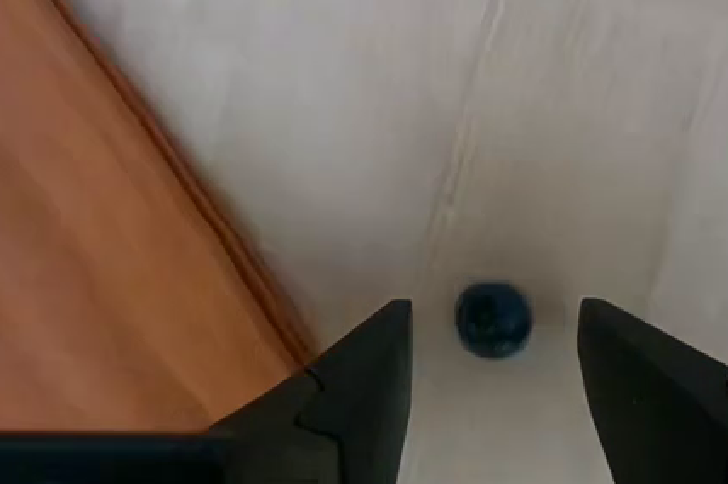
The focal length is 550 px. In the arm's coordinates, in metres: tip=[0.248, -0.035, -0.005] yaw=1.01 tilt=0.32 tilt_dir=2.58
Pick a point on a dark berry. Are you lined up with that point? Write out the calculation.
Dark berry: pixel (490, 320)
Spot straight below the gripper: (478, 312)
Gap right in the picture ≈ 0.003 m
Gap up in the picture ≈ -0.001 m
Picture right, in the arm's axes = (cos(yaw), sin(yaw)) = (cos(1.01), sin(1.01)) = (0.532, 0.847)
Picture up, in the arm's axes = (-sin(yaw), cos(yaw)) = (-0.847, 0.532)
Move = gap right × picture right + gap up × picture up = 0.003 × (0.532, 0.847) + (-0.001) × (-0.847, 0.532) = (0.002, 0.002) m
Target = tip + move = (0.248, -0.035) + (0.002, 0.002) = (0.250, -0.033) m
Distance to move = √(0.002² + 0.002²) = 0.003 m
Lined up (within 0.02 m)? 0.003 < 0.02, so yes
